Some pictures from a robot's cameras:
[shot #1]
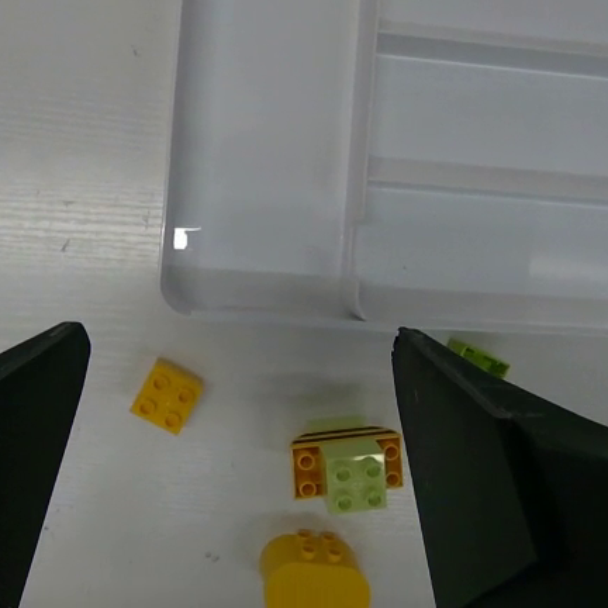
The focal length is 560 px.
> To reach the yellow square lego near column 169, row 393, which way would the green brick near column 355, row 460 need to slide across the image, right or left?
left
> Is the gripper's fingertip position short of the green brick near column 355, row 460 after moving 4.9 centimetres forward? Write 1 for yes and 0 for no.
0
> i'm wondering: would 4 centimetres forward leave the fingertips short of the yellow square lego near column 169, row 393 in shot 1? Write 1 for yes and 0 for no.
1
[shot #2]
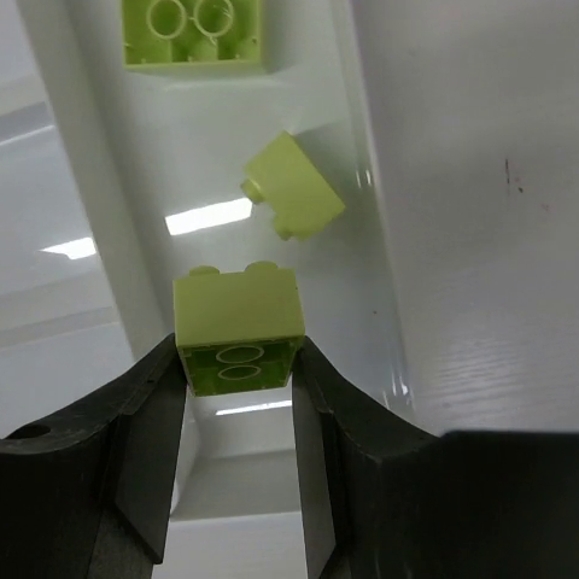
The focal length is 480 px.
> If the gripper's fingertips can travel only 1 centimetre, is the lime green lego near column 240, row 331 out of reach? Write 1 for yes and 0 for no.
1
